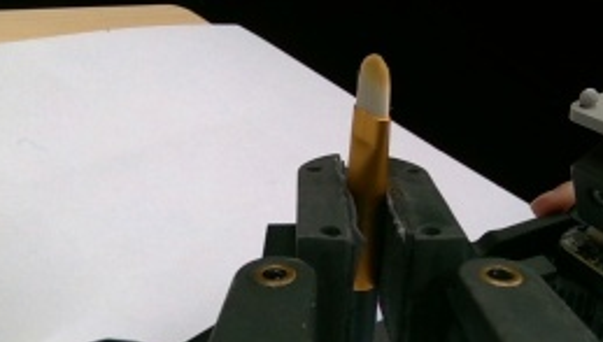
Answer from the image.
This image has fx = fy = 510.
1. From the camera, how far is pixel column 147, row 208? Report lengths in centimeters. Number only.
32.7
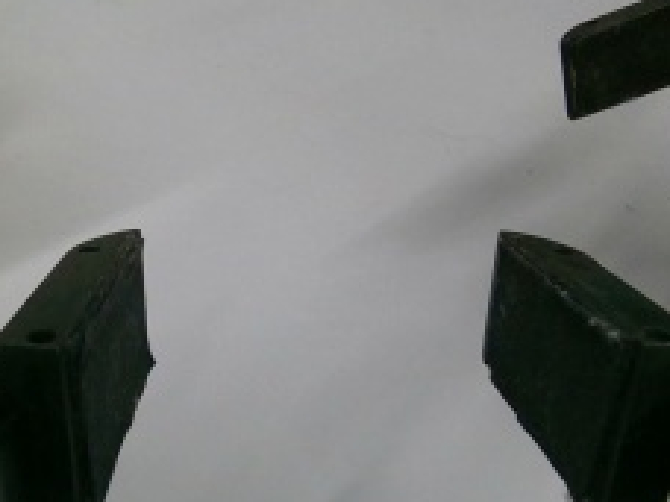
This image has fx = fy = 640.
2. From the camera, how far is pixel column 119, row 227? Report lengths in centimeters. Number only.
20.7
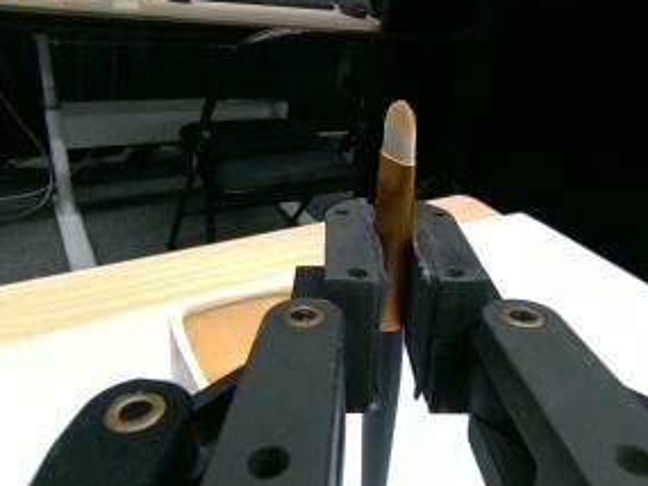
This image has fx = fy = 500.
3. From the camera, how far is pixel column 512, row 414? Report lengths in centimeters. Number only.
6.4
